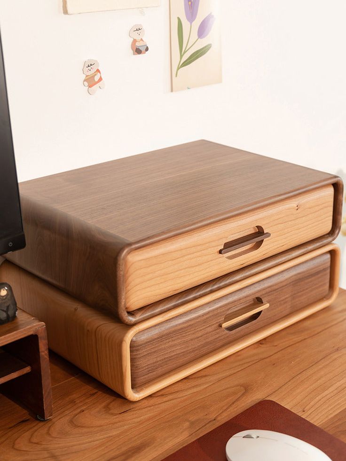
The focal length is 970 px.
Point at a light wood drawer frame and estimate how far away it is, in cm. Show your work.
Location: (211, 239)
Edge pixels: (124, 287), (333, 204)
Apparent span = √((333 - 124)² + (287 - 204)²) = 225 px
Actual span ≈ 25.1 cm
Depth = focal length × actual span / apparent span = 970 × 25.1 / 225 = 108.2 cm
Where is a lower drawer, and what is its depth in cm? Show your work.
Location: (226, 320)
Edge pixels: (131, 365), (329, 270)
Apparent span = √((329 - 131)² + (365 - 270)²) = 220 px
Actual span ≈ 25.3 cm
Depth = focal length × actual span / apparent span = 970 × 25.3 / 220 = 111.5 cm
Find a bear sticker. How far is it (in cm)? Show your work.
Location: (92, 76)
Edge pixels: (90, 59), (94, 93)
Apparent span = √((94 - 90)² + (93 - 59)²) = 34 px
Actual span ≈ 4.4 cm
Depth = focal length × actual span / apparent span = 970 × 4.4 / 34 = 125.5 cm
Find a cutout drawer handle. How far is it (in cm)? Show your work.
Location: (245, 241)
Edge pixels: (218, 251), (268, 232)
Apparent span = √((268 - 218)² + (251 - 232)²) = 53 px
Actual span ≈ 6.2 cm
Depth = focal length × actual span / apparent span = 970 × 6.2 / 53 = 113.5 cm
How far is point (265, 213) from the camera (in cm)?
112.0
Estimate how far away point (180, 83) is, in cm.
134.0
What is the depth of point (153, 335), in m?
1.046
